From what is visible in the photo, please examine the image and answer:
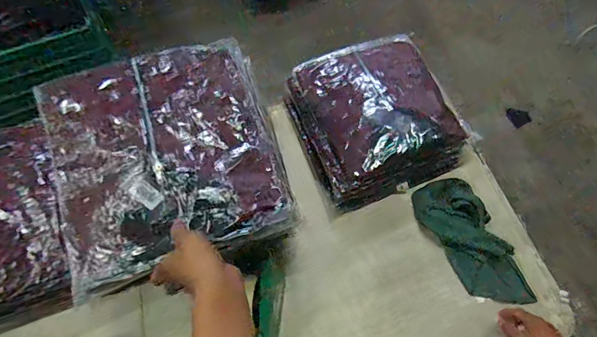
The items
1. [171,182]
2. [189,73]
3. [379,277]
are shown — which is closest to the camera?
[171,182]

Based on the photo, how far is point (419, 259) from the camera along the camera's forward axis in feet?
2.409

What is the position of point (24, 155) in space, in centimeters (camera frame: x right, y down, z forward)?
(-48.6, -2.2, 79.1)

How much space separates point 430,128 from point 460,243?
0.233m

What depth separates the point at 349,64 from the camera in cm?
83.9

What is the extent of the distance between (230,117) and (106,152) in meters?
0.177

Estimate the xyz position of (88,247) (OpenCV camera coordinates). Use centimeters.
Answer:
(-27.4, 10.5, 57.0)

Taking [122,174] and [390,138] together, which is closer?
[122,174]

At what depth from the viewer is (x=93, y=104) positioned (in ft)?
2.103

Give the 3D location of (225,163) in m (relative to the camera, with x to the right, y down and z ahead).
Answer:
(-0.102, -0.008, 0.596)

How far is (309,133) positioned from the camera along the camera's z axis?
83.8cm

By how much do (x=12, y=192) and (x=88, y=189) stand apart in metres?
0.266

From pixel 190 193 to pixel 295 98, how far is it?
0.387 m

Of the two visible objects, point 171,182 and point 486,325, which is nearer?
point 171,182

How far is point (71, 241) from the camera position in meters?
0.587

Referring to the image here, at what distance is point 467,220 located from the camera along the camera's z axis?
721mm

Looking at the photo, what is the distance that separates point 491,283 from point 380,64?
0.495 m

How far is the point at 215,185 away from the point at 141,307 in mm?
325

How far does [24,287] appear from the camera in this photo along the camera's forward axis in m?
0.698

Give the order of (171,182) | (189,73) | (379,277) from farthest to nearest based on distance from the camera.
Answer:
(379,277)
(189,73)
(171,182)

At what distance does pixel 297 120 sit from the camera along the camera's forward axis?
2.912 ft

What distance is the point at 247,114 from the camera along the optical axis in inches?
25.26

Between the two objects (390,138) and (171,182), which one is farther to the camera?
(390,138)
